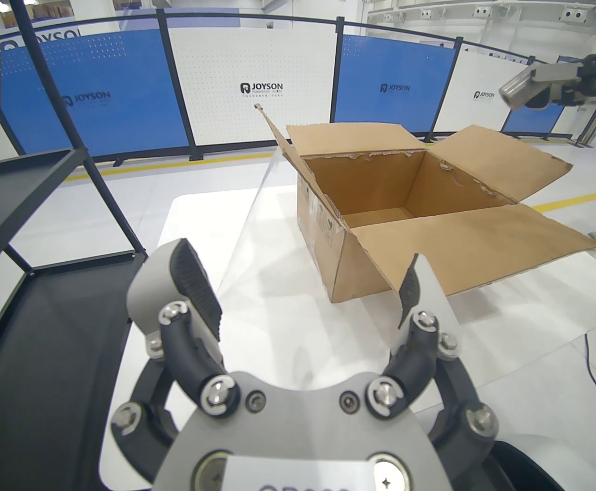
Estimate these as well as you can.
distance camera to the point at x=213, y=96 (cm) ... 202
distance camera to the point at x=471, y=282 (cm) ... 19
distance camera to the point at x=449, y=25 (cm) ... 255
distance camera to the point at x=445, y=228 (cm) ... 26
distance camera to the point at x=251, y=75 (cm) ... 200
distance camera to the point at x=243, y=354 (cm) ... 31
